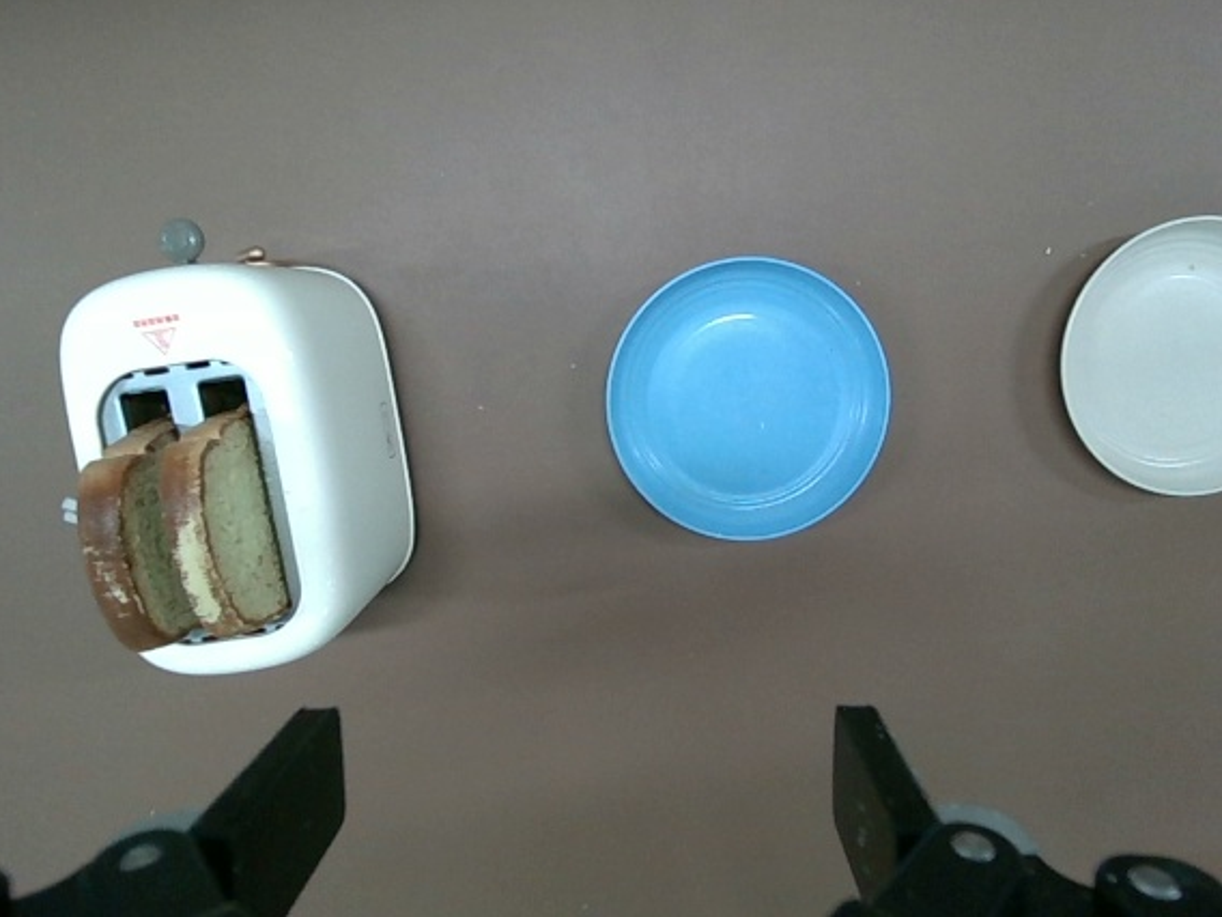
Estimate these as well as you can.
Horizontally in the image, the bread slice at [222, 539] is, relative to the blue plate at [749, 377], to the left.
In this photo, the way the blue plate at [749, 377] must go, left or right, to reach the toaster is left.
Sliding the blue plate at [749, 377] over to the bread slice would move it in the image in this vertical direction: down.
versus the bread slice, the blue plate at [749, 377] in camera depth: farther
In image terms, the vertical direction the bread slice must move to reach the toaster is up.
